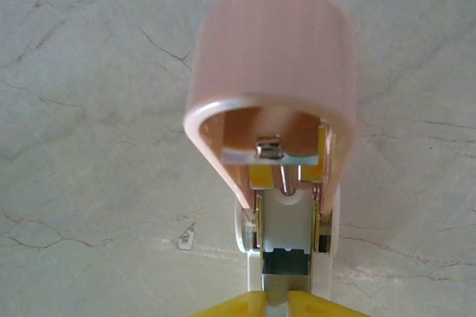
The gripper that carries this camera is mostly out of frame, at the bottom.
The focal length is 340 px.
How big a vertical shift, in the tool frame, aims the gripper at the small pink oblong mini stapler at (270,116)? -> up: 5.8 cm
What's the distance from my viewpoint to the small pink oblong mini stapler at (270,116)? -> about 5.3 cm
